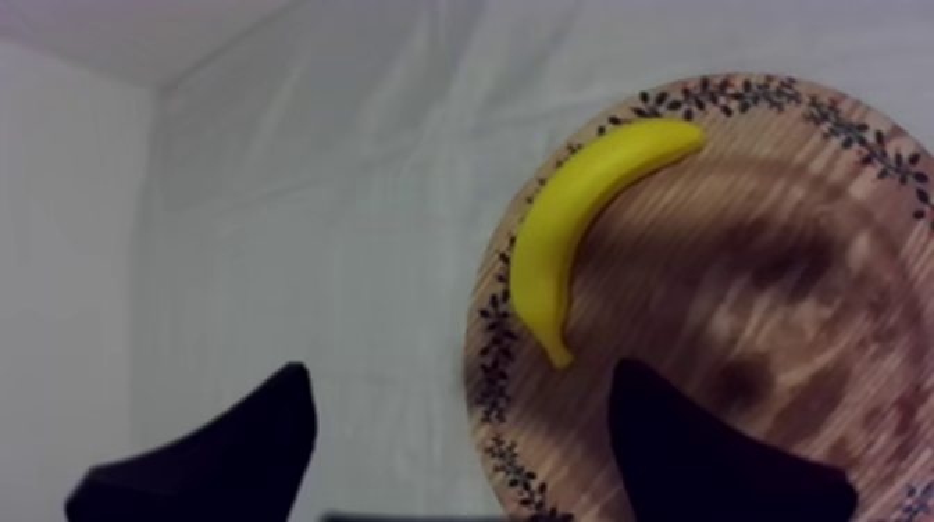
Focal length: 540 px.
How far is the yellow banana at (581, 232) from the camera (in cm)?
29.0
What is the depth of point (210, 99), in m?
0.566
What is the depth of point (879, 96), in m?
0.232
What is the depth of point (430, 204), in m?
0.372
